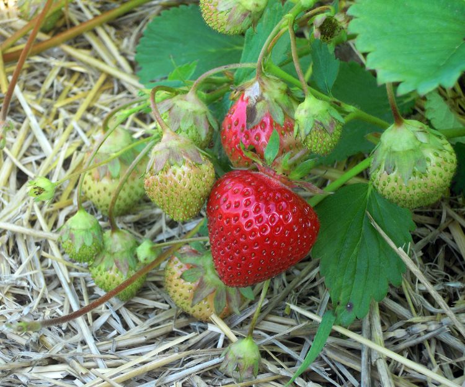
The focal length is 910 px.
Tell me the width of the unripe green strawberry located at [178, 177] in the real world. Answer in inches. Round it. Return JSON.
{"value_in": 1}
If I'm looking through this camera, how far away is the strawberry stem located at [112, 292] (inches)? Round it. Return JSON.
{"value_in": 12}
Does the green strawberry leaf located at [359, 248] have a width larger than 3 inches? Return JSON.
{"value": false}
What's the physical length of the strawberry stem located at [112, 292] (inches)? Round it. Return JSON.
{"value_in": 3}
